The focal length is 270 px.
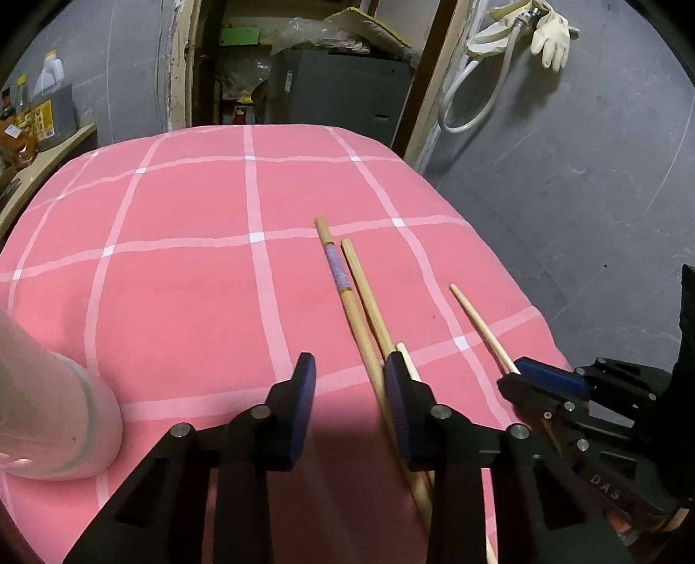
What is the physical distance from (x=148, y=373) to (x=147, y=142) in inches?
10.69

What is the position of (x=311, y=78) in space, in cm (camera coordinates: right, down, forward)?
(-13.2, -75.1, 77.8)

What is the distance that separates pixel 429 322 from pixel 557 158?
25.68 inches

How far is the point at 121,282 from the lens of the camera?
11.7 cm

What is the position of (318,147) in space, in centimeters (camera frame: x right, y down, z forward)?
(-3.1, -14.6, 26.6)

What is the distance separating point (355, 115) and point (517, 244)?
804 mm

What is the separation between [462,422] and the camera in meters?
0.069

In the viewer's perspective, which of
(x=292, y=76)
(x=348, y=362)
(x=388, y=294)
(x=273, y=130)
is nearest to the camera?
(x=348, y=362)

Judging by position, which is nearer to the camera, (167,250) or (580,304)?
(167,250)

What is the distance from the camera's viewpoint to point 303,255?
166mm

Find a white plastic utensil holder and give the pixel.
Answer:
(52, 414)

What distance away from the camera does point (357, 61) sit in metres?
0.781

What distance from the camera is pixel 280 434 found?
0.228 ft

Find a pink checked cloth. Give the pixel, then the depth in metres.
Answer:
[193, 207], 0.168 metres

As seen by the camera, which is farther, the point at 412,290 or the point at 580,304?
the point at 580,304

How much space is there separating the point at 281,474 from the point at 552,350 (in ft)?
0.684

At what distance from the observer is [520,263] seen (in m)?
0.638

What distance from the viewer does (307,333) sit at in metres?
0.134

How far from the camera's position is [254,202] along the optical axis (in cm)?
18.7
